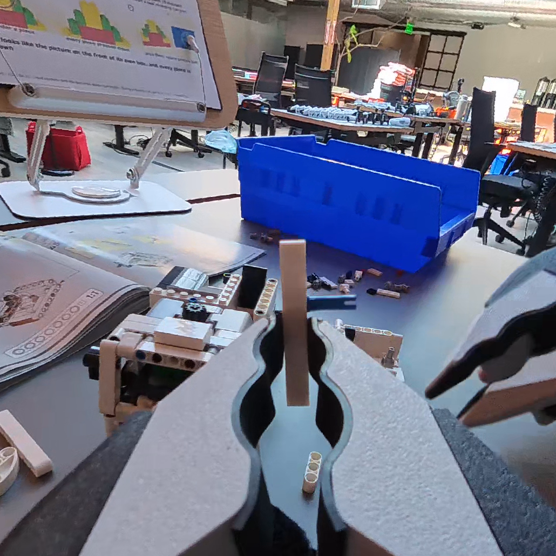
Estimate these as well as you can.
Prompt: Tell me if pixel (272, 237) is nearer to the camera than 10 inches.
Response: no

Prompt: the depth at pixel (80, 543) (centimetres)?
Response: roughly 6.2 centimetres

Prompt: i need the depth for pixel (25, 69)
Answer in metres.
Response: roughly 0.501 metres

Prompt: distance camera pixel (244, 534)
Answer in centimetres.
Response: roughly 6.3 centimetres

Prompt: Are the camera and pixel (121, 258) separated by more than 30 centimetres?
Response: yes

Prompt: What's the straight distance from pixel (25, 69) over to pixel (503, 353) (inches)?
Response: roughly 20.4 inches

